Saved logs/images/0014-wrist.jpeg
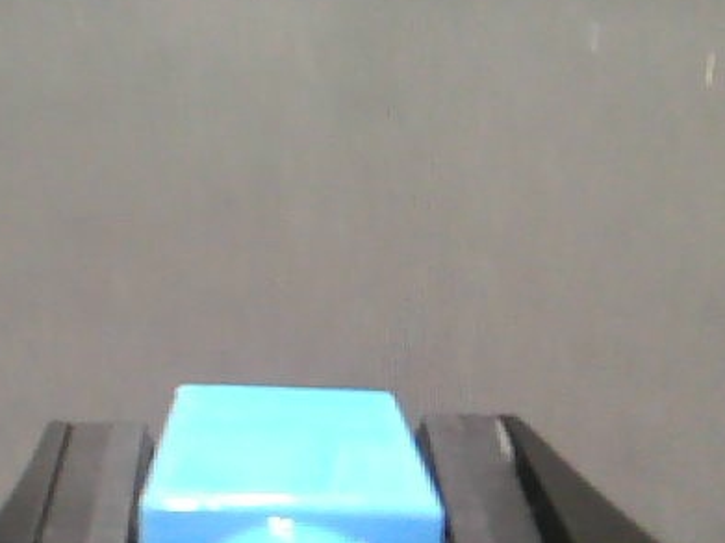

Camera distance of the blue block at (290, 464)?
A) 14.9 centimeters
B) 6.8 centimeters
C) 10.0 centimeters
C) 10.0 centimeters
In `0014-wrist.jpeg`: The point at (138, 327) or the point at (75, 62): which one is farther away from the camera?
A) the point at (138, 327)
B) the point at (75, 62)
B) the point at (75, 62)
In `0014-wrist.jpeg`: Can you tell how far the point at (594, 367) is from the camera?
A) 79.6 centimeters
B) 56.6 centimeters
B) 56.6 centimeters
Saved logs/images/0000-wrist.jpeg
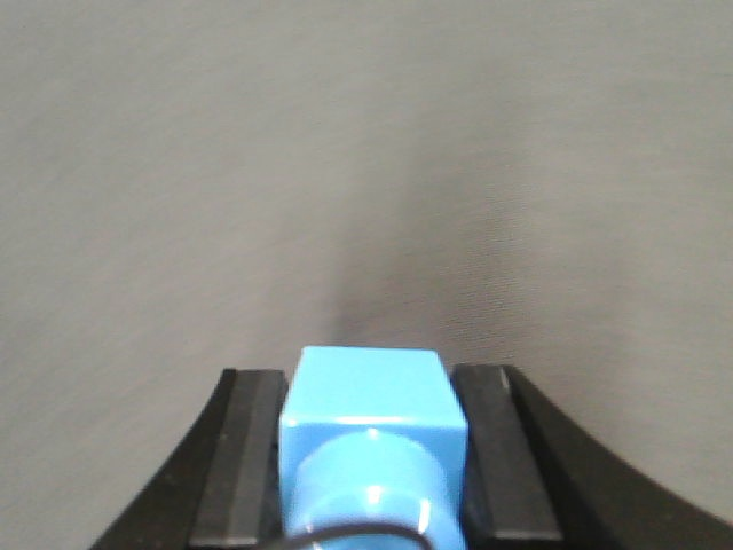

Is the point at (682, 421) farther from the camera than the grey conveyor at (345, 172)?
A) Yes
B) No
B) No
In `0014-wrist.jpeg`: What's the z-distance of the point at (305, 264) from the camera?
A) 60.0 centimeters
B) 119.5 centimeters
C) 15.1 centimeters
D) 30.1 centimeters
A) 60.0 centimeters
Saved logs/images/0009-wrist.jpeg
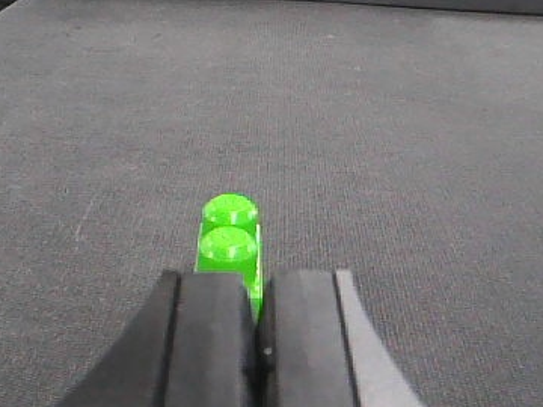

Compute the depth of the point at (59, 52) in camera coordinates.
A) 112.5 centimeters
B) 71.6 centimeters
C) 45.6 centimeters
B) 71.6 centimeters
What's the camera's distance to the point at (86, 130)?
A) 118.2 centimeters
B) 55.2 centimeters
B) 55.2 centimeters
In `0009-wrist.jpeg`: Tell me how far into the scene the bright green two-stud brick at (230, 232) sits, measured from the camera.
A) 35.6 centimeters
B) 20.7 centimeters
A) 35.6 centimeters
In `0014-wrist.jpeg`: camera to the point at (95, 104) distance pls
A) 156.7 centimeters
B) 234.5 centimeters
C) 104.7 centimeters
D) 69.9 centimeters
D) 69.9 centimeters
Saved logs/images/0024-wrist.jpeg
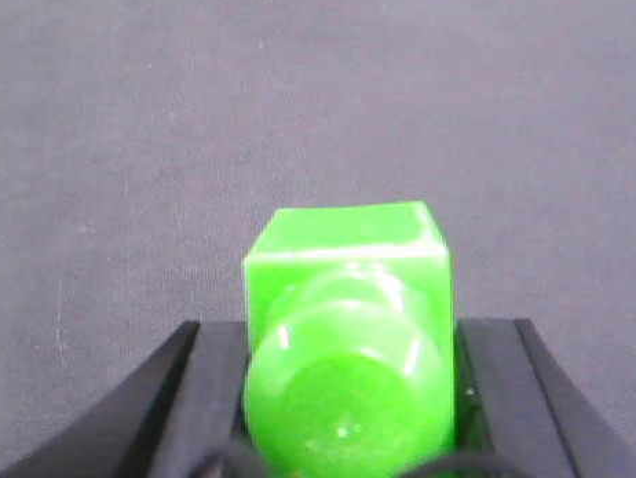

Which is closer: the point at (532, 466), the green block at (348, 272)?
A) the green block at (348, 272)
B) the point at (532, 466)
B) the point at (532, 466)
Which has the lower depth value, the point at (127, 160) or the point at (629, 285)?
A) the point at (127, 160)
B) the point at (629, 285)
B) the point at (629, 285)
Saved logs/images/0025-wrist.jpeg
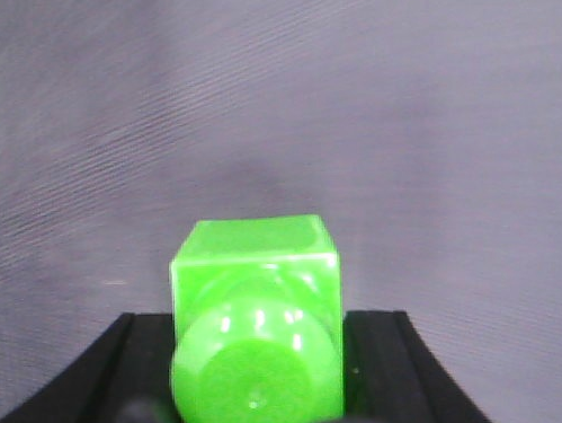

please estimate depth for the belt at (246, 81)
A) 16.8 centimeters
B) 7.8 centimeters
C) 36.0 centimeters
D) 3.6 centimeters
A) 16.8 centimeters
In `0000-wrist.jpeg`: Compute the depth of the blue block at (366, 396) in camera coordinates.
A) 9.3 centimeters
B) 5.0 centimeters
A) 9.3 centimeters
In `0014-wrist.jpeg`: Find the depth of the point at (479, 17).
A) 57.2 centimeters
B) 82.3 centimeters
B) 82.3 centimeters
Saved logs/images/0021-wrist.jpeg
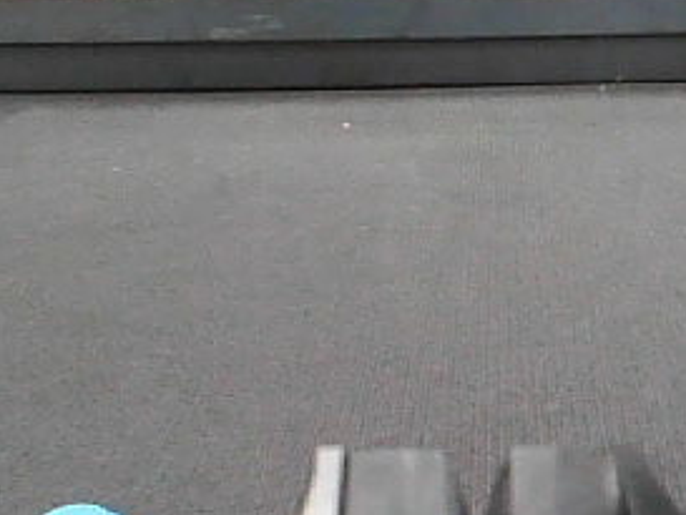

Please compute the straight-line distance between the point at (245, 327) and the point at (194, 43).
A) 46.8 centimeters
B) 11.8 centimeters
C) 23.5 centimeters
A) 46.8 centimeters
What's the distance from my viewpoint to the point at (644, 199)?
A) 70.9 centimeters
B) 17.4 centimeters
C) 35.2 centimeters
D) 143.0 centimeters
A) 70.9 centimeters
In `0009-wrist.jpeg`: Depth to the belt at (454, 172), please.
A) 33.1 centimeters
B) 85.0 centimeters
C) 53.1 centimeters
C) 53.1 centimeters
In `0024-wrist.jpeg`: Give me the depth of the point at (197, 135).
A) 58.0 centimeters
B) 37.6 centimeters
A) 58.0 centimeters
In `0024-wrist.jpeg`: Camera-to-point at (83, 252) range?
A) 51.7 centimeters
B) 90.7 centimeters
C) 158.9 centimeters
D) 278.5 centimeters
A) 51.7 centimeters
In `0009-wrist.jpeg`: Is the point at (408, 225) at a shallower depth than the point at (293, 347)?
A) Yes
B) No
B) No
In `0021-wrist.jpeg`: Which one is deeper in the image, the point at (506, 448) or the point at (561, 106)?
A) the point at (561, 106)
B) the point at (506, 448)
A) the point at (561, 106)
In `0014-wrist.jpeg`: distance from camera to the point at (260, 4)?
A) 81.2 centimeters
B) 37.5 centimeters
A) 81.2 centimeters
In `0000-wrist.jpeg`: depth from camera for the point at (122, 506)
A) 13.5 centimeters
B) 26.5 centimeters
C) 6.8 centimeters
B) 26.5 centimeters
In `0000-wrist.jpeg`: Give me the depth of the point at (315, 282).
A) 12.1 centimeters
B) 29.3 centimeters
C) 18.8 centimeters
B) 29.3 centimeters
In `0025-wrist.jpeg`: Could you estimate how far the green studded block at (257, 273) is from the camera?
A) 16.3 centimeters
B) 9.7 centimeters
B) 9.7 centimeters
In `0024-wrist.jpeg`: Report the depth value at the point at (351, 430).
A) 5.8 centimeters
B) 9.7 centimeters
B) 9.7 centimeters
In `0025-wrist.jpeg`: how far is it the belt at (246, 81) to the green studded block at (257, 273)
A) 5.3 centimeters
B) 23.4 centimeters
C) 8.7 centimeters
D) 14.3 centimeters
C) 8.7 centimeters
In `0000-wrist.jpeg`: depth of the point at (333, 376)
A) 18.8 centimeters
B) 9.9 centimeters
B) 9.9 centimeters
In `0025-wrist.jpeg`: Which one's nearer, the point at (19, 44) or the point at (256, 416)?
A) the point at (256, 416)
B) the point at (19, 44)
A) the point at (256, 416)
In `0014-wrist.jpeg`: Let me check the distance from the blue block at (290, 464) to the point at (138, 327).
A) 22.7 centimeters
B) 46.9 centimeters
B) 46.9 centimeters
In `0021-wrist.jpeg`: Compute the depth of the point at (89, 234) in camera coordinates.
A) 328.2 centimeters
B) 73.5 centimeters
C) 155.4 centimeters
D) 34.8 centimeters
B) 73.5 centimeters
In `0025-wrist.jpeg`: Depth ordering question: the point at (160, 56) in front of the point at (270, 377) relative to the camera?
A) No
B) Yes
A) No
